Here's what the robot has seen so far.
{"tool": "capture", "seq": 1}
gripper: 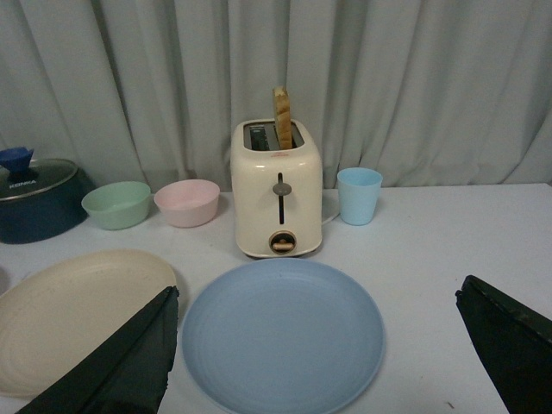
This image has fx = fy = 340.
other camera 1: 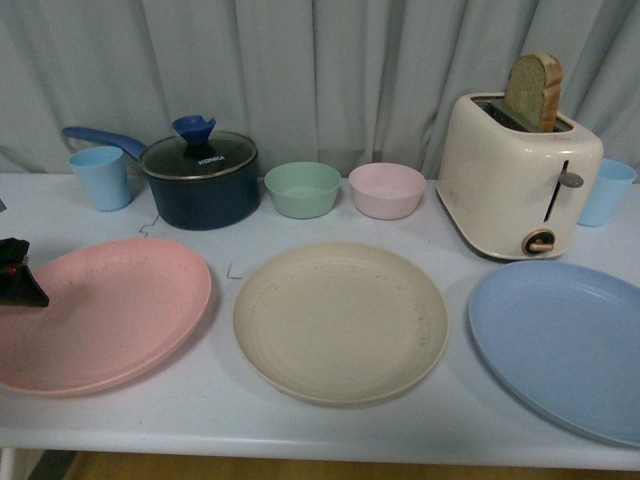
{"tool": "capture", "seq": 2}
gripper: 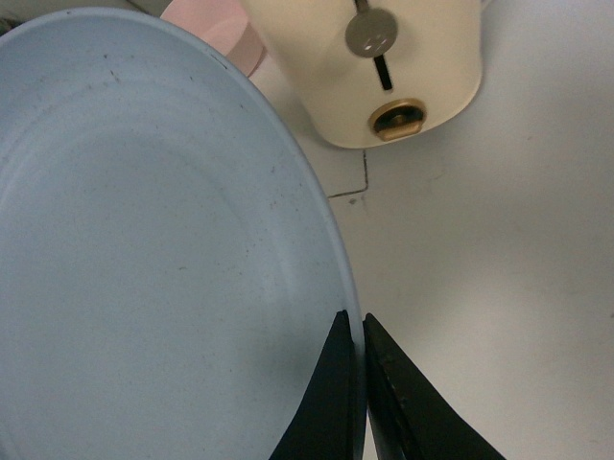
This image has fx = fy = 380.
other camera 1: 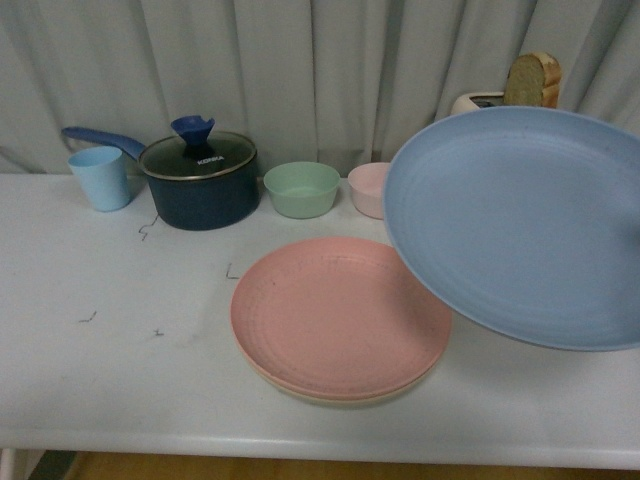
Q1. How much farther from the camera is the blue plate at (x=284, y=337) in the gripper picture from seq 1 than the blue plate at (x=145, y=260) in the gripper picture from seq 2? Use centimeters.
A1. 25.6 cm

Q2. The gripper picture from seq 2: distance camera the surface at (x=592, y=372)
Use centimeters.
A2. 20.8 cm

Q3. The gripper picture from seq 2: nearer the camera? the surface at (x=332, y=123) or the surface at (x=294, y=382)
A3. the surface at (x=294, y=382)

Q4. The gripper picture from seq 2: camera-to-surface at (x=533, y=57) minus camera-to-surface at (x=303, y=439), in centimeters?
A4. 21.9 cm

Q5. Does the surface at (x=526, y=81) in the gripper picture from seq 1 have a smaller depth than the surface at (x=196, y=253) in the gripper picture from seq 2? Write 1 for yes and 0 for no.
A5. 0

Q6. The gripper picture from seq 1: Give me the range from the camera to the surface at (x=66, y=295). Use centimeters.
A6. 46.1 cm

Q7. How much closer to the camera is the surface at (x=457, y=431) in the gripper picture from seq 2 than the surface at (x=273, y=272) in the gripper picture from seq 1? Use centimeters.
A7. 41.5 cm

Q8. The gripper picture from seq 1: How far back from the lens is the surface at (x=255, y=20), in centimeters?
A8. 53.4 cm

